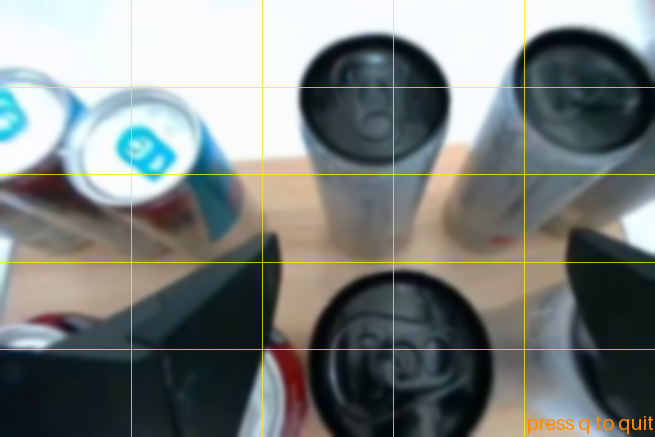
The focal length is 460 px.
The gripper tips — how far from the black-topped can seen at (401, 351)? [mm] ~46 mm
